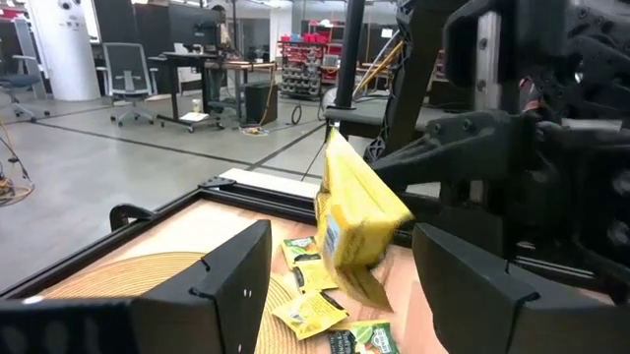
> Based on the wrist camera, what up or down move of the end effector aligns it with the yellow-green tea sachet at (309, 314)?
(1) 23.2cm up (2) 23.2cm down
(2)
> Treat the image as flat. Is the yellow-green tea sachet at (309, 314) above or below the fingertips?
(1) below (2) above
(1)
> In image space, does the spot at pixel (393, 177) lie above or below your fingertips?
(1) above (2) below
(1)
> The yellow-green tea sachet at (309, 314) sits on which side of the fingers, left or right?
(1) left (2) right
(1)
